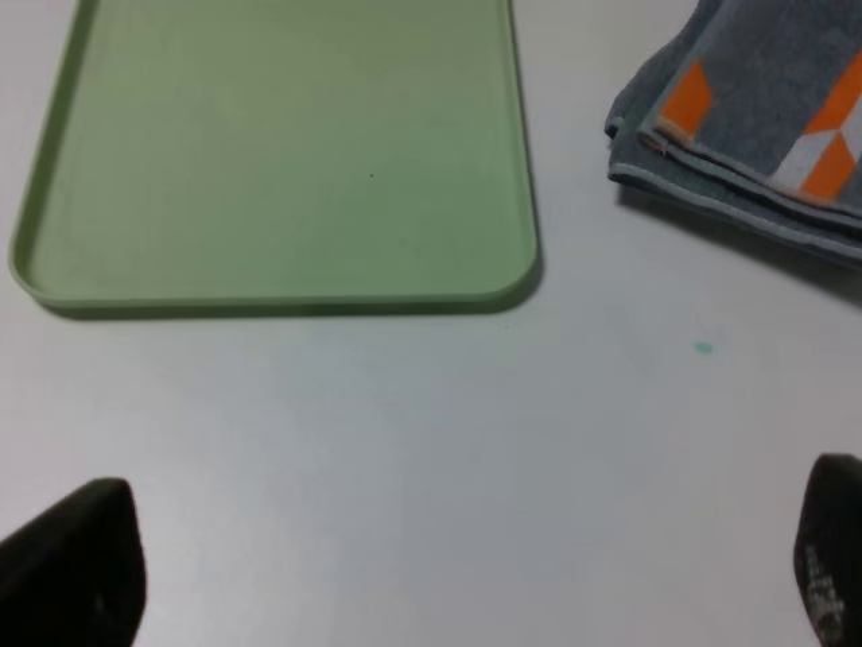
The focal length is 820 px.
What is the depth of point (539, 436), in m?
0.373
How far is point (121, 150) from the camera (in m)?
0.450
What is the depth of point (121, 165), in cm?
44.4
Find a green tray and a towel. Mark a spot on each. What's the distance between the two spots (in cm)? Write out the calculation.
Green tray: pixel (264, 154), depth ≈ 45.1 cm
Towel: pixel (737, 121), depth ≈ 42.8 cm
Difference across the image ≈ 25.0 cm
Depth difference = 45.1 - 42.8 = 2.3 cm
Distance = √(difference across the image² + depth difference²) = √(25.0² + 2.3²) = 25.1 cm
